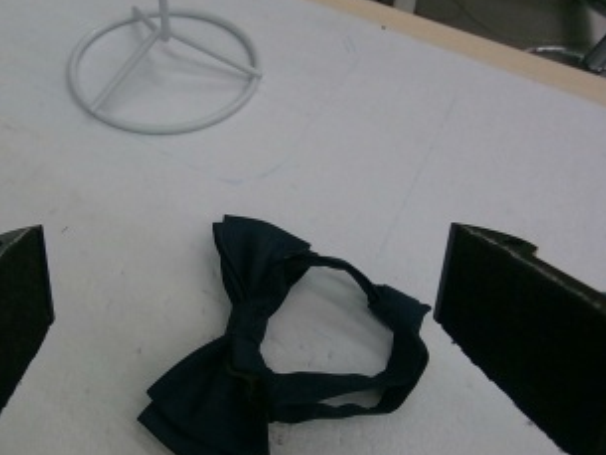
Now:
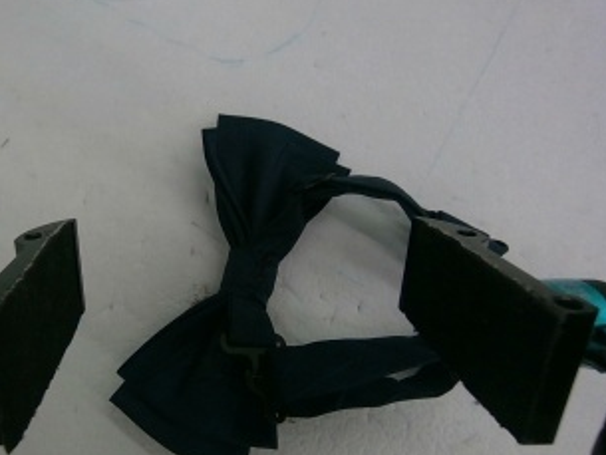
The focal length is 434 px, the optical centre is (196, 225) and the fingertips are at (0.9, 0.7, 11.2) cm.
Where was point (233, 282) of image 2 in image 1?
[235, 327]
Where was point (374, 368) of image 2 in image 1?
[340, 390]
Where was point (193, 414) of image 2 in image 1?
[204, 428]
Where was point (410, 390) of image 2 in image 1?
[368, 409]
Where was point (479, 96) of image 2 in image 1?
[408, 210]
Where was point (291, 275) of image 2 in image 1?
[277, 330]
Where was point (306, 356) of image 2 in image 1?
[290, 378]
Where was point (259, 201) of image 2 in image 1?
[254, 272]
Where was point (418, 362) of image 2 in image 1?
[374, 385]
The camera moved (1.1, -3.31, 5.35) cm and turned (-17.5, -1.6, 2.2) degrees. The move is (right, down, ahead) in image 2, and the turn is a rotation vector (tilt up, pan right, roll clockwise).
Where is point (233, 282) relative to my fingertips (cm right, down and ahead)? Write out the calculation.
Match in image 1: (235, 327)
Lens distortion: small
Corrected for the turn = (235, 327) rotated by (17.5, 1.6, -2.2) degrees = (248, 191)
Shift in y = 191 - 282 = -91 px
Pixels from centre = 191 - 225 = -34 px
Depth = (focal length · move down - pixels from centre · move ahead) / shift = (434 · (-3.31) - (-34) · 5.35) / (-91) = (-1436.54 - (-181.9)) / (-91) = -1254.64 / (-91) = 13.8 cm
Right of the camera = (x - centre x) · depth / focal length = (233 - 196) · 13.8 / 434 = 1.2 cm
Down from the camera = (y - centre y) · depth / focal length = (282 - 225) · 13.8 / 434 = 1.8 cm
From the fingertips = (right, down, depth) - fingertips = (1.2, 1.8, 13.8) - (0.9, 0.7, 11.2) = (0.3, 1.1, 2.6) cm
Would the fingertips close on that exact spot? no
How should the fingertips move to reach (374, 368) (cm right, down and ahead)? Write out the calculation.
Match in image 1: (340, 390)
Lens distortion: small
Corrected for the turn = (340, 390) rotated by (17.5, 1.6, -2.2) degrees = (348, 246)
Shift in y = 246 - 368 = -122 px
Pixels from centre = 246 - 225 = 21 px
Depth = (focal length · move down - pixels from centre · move ahead) / shift = (434 · (-3.31) - 21 · 5.35) / (-122) = (-1436.54 - 112.35) / (-122) = -1548.89 / (-122) = 12.7 cm
Right of the camera = (x - centre x) · depth / focal length = (374 - 196) · 12.7 / 434 = 5.2 cm
Down from the camera = (y - centre y) · depth / focal length = (368 - 225) · 12.7 / 434 = 4.2 cm
From the fingertips = (right, down, depth) - fingertips = (5.2, 4.2, 12.7) - (0.9, 0.7, 11.2) = (4.3, 3.5, 1.5) cm
Would the fingertips close on that exact spot? no
